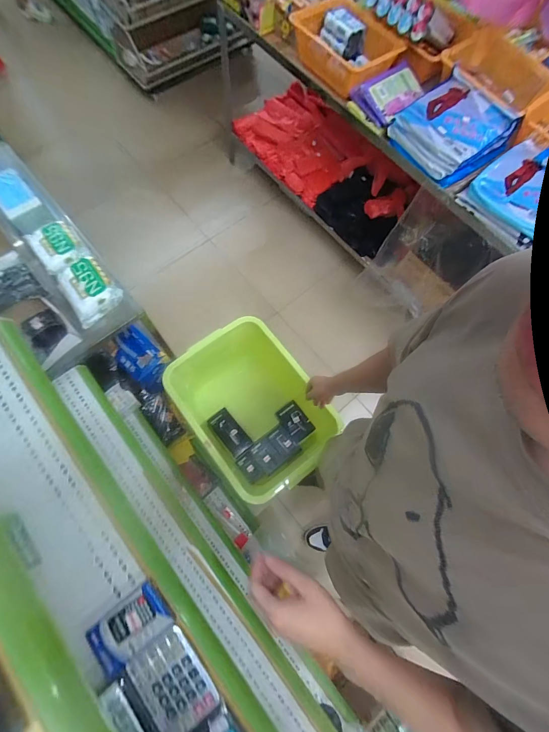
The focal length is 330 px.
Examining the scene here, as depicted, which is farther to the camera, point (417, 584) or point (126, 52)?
point (126, 52)

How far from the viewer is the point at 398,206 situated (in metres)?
1.497

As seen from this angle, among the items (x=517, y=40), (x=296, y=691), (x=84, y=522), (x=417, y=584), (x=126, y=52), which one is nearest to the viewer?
(x=417, y=584)

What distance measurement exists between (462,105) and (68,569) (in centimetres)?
157.4

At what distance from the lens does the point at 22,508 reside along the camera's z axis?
50.3 cm

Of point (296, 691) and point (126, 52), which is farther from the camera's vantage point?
point (126, 52)

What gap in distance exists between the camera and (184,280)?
2070mm

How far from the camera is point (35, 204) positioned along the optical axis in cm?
92.2

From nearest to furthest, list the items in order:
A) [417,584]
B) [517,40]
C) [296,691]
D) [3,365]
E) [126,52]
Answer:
[417,584], [3,365], [296,691], [517,40], [126,52]

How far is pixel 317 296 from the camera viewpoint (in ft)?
5.767

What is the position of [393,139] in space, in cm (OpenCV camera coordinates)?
(40.6, -77.5, 112.7)

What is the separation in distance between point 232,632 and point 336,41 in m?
1.790

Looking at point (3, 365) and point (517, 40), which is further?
point (517, 40)

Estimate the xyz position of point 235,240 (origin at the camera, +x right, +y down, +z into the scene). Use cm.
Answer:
(-22.2, -71.2, 187.4)

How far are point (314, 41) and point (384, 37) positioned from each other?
0.237 m

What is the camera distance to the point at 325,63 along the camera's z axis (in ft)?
3.794

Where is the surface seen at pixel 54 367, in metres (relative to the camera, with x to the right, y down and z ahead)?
(-0.550, 0.003, 0.824)

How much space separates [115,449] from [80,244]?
0.573m

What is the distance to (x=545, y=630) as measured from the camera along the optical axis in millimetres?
217

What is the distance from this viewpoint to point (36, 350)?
2.721ft

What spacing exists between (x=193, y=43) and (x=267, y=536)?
2859mm

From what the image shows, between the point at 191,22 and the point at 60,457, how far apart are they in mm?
2543

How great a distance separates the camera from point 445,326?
0.372 metres
